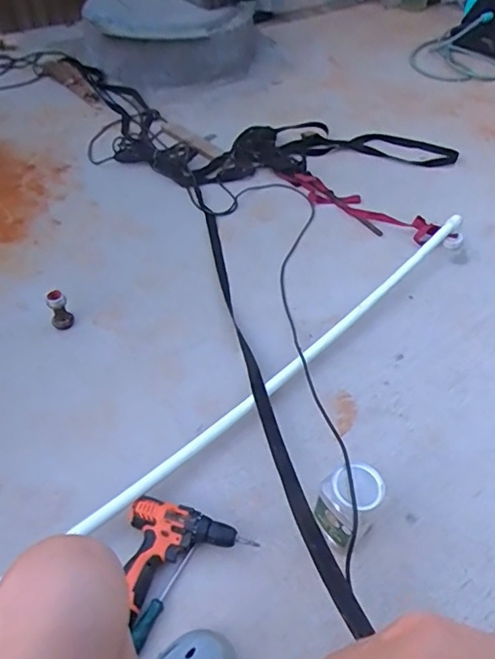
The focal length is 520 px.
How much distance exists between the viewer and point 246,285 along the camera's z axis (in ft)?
4.190

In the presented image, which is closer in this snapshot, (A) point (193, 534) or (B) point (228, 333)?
(A) point (193, 534)

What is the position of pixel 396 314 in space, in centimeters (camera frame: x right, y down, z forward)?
(34.3, -3.5, 120.4)

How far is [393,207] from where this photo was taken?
149.5 cm

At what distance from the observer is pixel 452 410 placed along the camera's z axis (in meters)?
1.069

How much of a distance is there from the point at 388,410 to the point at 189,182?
2.950ft

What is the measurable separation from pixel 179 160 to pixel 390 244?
2.243ft

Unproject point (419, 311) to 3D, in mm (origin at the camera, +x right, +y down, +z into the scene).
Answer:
(404, -42, 1222)

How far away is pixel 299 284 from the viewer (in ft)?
4.247

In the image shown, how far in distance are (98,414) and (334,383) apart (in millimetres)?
484

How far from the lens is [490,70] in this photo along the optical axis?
2.223 meters

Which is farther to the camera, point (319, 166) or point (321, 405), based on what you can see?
point (319, 166)

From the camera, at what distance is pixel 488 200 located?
1550 mm

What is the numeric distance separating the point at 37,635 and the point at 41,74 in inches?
76.09

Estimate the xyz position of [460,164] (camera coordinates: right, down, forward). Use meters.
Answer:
(0.689, -0.534, 1.681)

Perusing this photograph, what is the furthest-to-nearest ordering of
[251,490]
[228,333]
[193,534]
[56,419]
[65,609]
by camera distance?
[228,333] → [56,419] → [251,490] → [193,534] → [65,609]

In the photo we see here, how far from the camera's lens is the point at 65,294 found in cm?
113.5

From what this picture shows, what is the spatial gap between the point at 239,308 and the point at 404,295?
1.297 ft

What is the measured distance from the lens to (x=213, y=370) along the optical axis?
1.070 m

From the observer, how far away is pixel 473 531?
2.926 ft

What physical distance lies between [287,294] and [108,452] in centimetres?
55.5

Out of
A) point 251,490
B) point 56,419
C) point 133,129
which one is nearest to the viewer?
point 251,490

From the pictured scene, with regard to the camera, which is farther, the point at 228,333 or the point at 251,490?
the point at 228,333
